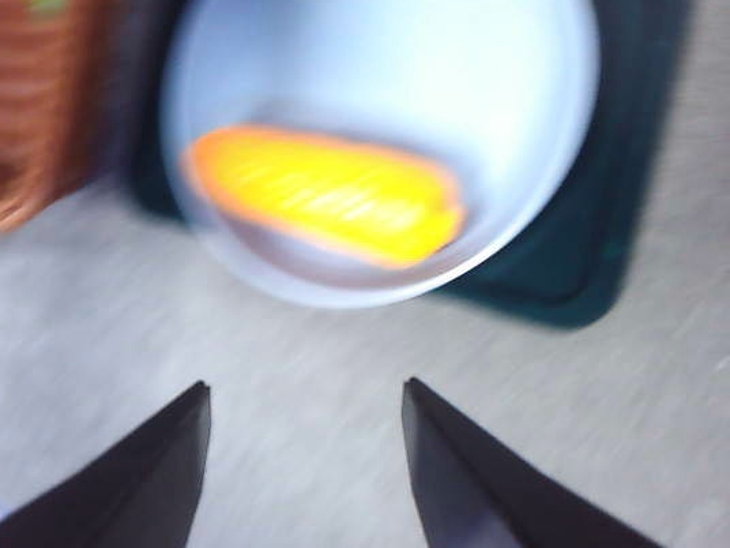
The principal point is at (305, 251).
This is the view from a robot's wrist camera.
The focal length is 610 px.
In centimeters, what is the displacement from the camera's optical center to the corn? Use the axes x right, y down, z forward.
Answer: [3.0, -1.9, 25.3]
